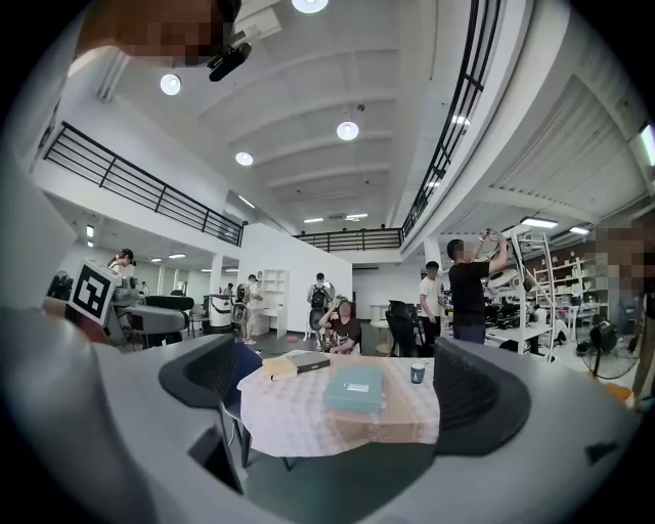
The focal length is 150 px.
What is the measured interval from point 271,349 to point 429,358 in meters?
3.019

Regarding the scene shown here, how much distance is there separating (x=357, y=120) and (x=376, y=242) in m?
4.259

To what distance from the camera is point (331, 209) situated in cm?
840.0

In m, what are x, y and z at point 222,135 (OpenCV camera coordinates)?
(-3.531, -4.261, 3.662)

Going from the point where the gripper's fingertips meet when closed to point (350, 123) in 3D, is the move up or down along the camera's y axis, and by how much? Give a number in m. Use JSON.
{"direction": "up", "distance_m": 3.296}

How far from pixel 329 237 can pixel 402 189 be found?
334.8 cm

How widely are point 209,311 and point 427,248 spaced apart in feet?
17.902

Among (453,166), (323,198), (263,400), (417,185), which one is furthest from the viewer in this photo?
(323,198)

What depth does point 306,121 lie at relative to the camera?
3.709 metres

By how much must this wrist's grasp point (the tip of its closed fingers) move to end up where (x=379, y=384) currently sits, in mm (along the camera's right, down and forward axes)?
(241, 508, 485)

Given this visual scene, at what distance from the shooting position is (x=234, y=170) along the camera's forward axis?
15.856 feet

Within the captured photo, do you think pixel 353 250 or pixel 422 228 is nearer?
pixel 422 228

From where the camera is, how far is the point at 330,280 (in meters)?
4.191

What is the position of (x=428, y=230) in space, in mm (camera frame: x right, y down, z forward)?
(2032, -665, 2807)

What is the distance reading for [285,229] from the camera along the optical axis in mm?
8361

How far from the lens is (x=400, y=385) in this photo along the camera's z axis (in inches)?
25.07

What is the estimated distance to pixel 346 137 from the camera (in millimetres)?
3168

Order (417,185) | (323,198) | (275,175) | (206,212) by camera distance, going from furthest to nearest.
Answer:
(323,198) > (275,175) > (417,185) > (206,212)

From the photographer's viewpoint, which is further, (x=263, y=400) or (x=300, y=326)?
(x=300, y=326)

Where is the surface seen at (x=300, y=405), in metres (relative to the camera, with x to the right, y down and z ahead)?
(-0.118, 0.597, 0.507)

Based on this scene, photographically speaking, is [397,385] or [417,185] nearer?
[397,385]

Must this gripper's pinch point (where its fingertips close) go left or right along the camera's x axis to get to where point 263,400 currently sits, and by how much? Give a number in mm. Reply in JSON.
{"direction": "left", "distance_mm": 277}

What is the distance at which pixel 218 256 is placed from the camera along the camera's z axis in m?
4.315

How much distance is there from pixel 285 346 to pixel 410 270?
542.9 centimetres

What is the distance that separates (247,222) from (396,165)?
19.955 ft

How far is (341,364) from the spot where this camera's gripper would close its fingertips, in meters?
1.048

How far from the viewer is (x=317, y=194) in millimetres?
7234
